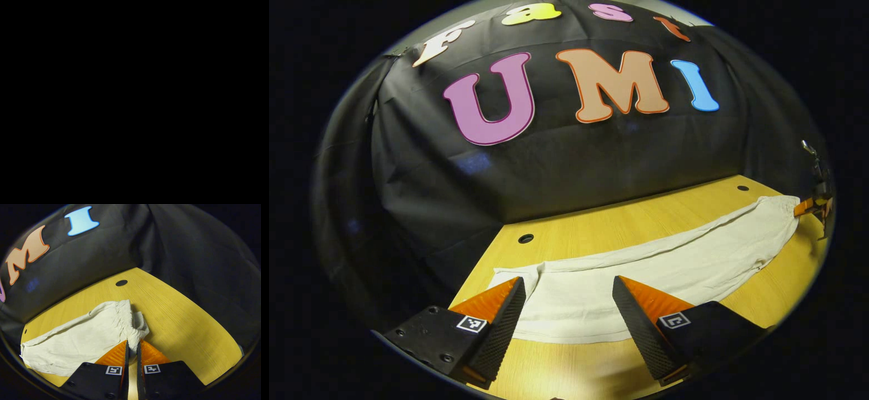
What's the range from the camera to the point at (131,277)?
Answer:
41.9 centimeters.
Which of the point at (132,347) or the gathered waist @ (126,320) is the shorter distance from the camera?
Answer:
The point at (132,347).
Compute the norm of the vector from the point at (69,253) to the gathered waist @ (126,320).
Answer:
49.0 centimeters.
